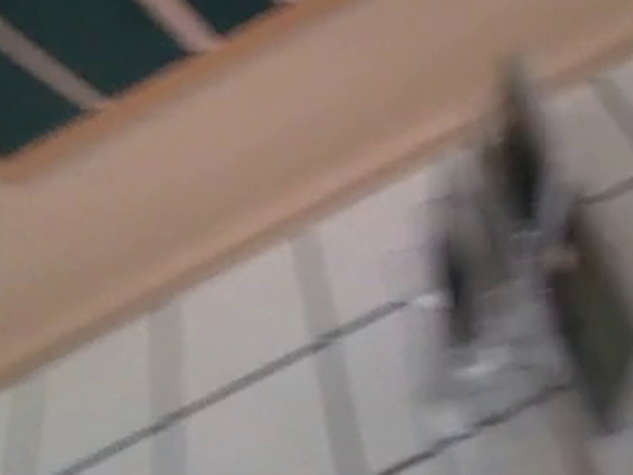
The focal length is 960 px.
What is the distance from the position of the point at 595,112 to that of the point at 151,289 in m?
0.297

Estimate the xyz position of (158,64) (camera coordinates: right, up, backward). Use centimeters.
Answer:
(-8.7, 9.8, -57.1)

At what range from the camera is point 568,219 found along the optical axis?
34.1 centimetres

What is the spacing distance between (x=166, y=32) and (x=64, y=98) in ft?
0.233

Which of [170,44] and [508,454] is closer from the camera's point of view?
[508,454]

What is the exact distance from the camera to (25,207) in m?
0.616

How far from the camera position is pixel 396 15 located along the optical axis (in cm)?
56.5

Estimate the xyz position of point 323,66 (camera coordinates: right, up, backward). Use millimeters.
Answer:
(6, 101, -579)

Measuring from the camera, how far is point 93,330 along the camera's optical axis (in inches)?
24.87

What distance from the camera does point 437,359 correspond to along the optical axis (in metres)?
0.464

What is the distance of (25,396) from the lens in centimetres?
62.0

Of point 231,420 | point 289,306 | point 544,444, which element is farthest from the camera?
point 289,306

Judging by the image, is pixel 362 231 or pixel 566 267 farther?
pixel 362 231

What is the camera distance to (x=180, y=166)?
61.0cm

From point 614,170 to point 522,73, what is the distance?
0.375 ft

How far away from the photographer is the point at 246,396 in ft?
1.695

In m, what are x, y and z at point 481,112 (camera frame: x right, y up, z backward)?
(0.103, 0.077, -0.589)

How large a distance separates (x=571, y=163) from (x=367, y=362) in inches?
6.08

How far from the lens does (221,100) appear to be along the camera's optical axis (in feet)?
1.925

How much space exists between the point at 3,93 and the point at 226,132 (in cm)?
12.4

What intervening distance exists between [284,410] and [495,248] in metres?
0.158

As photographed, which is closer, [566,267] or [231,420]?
[566,267]

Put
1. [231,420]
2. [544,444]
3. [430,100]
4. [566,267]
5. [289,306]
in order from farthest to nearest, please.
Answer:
[430,100], [289,306], [231,420], [544,444], [566,267]
